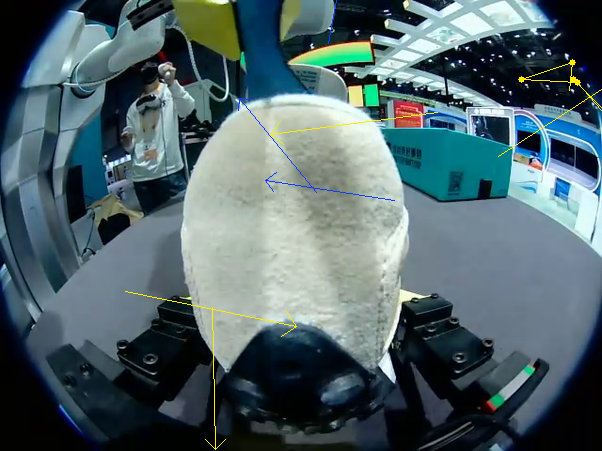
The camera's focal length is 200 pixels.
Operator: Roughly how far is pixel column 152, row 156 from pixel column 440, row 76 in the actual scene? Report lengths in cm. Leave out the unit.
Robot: 811.4
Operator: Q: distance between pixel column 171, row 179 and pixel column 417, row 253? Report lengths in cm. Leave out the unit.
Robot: 137.5
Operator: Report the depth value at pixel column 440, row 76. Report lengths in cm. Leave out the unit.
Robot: 447.8
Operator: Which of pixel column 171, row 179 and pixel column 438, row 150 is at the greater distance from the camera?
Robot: pixel column 171, row 179
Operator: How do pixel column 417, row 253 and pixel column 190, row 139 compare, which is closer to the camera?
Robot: pixel column 417, row 253
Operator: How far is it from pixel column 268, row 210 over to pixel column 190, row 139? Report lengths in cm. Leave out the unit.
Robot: 215.1
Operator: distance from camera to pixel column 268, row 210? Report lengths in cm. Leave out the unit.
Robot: 4.6
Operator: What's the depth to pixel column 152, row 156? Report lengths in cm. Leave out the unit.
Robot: 91.2
